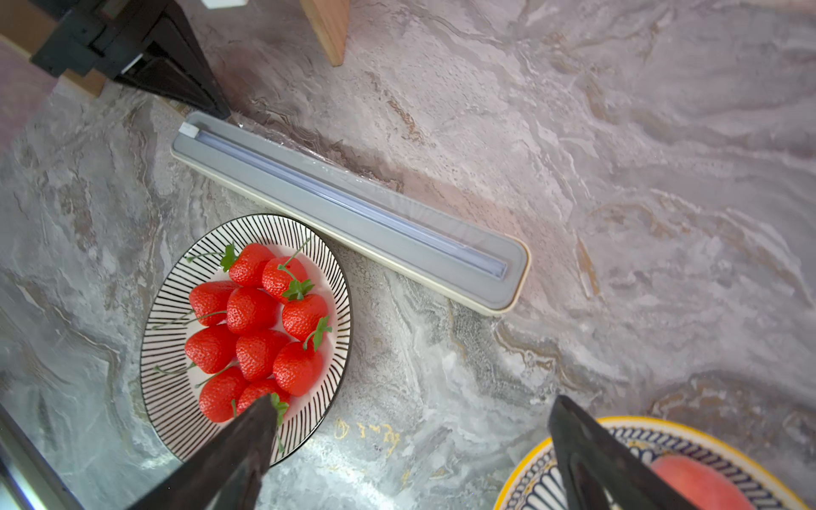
- Is the box at <352, 208> leftward or rightward of the gripper? Tell me briefly.
- Left, judging by the image.
- in my own camera frame should I move up or down so I'm pointing straight at the box at <352, 208>
Tell me briefly.
- Up in the wrist-cam view.
- Is the gripper going to be short of the box at <352, 208> even after moving 39 cm in the direction it points? Write 1 for yes and 0 for no.
- 0
